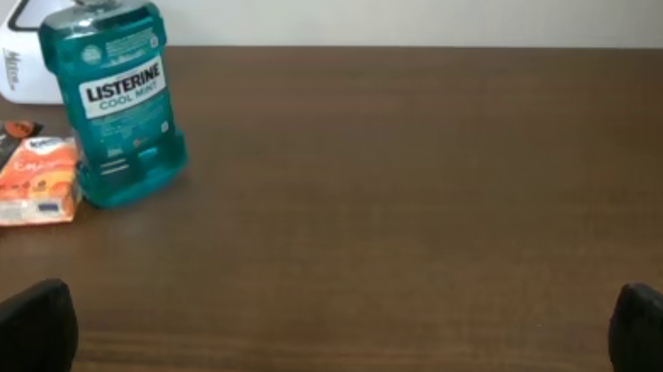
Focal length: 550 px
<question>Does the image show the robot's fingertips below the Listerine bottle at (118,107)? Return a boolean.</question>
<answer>True.</answer>
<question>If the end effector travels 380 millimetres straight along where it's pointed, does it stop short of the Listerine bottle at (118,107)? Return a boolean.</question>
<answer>False</answer>
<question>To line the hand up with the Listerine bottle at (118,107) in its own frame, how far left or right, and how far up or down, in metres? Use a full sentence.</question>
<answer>Aligning the claw with the Listerine bottle at (118,107) in the gripper's frame takes 0.144 metres to the left and 0.075 metres down.</answer>
